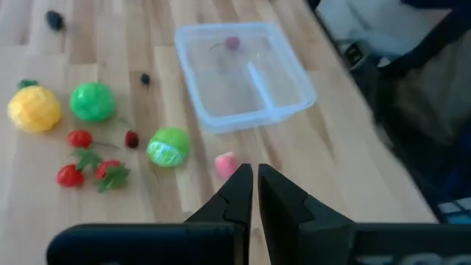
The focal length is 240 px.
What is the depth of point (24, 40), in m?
0.351
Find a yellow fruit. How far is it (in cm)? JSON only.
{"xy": [33, 109], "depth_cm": 27.0}
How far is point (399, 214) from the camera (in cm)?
35.4
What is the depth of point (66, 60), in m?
0.351
